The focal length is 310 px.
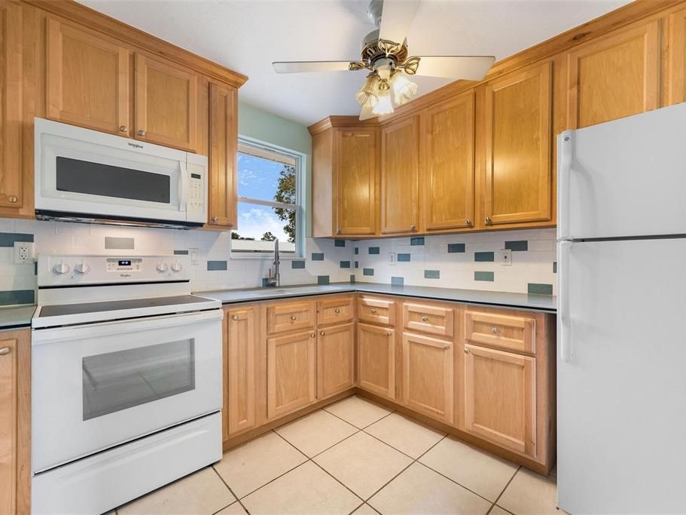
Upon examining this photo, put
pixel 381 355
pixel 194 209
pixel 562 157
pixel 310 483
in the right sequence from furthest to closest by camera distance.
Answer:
1. pixel 381 355
2. pixel 194 209
3. pixel 310 483
4. pixel 562 157

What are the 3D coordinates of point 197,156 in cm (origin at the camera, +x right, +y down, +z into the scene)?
(-93, -65, 200)

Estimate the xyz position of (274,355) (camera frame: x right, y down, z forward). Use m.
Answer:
(-0.47, 0.67, 2.15)

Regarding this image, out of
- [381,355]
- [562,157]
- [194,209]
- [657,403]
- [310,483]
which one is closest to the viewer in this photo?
[657,403]

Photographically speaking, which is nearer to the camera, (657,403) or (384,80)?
(657,403)

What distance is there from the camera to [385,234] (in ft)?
9.23

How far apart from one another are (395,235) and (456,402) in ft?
4.53

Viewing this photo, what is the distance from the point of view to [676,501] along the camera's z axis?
1.12 m

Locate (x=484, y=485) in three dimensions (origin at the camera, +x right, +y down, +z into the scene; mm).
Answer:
(743, 1192, 1636)

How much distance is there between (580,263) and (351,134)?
7.08 ft

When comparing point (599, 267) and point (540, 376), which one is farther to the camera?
point (540, 376)

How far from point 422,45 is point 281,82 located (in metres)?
1.03

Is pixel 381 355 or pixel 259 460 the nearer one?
pixel 259 460

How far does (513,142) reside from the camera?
6.68 ft

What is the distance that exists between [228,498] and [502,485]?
141 cm

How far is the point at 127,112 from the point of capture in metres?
1.79

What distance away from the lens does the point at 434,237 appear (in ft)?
9.27

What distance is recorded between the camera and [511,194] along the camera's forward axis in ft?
6.74

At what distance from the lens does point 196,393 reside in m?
1.73

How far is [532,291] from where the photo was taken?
2.25 meters

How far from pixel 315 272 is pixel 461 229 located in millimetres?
1475

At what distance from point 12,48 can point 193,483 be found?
232cm

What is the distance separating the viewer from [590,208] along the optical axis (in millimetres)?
1308
